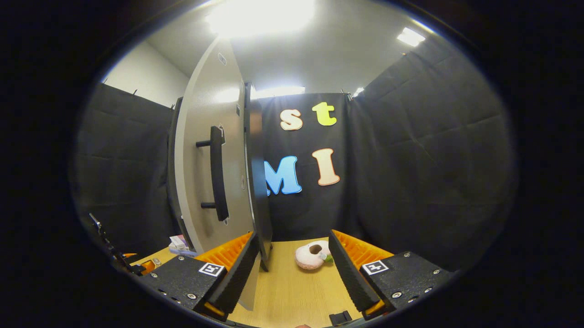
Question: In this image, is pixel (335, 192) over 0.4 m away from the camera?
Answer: Yep.

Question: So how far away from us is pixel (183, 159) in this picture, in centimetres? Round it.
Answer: 14 cm.

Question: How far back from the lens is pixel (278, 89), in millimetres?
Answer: 2179 mm.

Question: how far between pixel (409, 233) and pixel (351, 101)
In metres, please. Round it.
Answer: 1.10 m.

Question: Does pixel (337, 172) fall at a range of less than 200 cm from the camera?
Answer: Yep.

